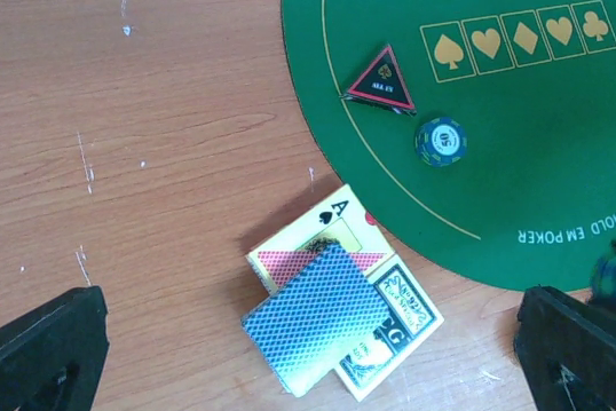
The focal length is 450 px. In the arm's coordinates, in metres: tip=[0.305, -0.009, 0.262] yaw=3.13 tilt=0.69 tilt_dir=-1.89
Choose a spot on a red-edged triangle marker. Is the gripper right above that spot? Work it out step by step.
Red-edged triangle marker: pixel (380, 87)
Where the gripper would land: (230, 271)
Gap right in the picture: about 0.117 m
Gap up in the picture: about 0.150 m
Picture right, in the arm's axes = (cos(yaw), sin(yaw)) = (cos(3.13), sin(3.13)) = (-1.000, 0.012)
Picture up, in the arm's axes = (-sin(yaw), cos(yaw)) = (-0.012, -1.000)
Move = gap right * picture right + gap up * picture up = 0.117 * (-1.000, 0.012) + 0.150 * (-0.012, -1.000) = (-0.119, -0.149) m
Target = tip + move = (0.305, -0.009) + (-0.119, -0.149) = (0.186, -0.158) m
Distance to move = sqrt((-0.119)^2 + (-0.149)^2) = 0.191 m
Lined up (within 0.02 m)? 0.191 >= 0.02, so no
